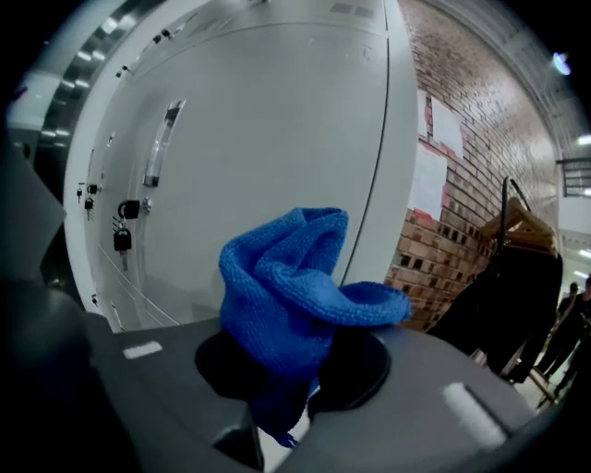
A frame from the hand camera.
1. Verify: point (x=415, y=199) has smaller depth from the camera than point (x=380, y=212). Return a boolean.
false
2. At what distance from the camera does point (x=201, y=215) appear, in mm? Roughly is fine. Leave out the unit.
100
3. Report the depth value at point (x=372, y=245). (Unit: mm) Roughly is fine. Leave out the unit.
84
